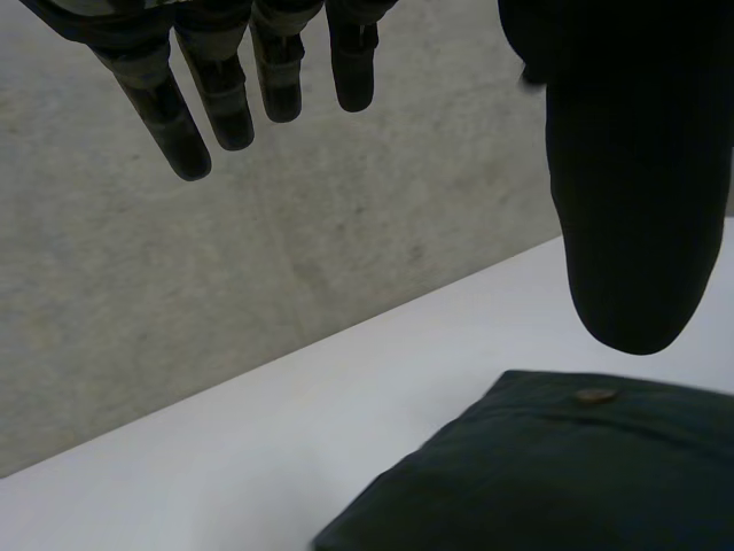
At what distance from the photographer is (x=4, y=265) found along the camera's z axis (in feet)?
1.731

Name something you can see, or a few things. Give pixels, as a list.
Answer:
- cloth [551, 481]
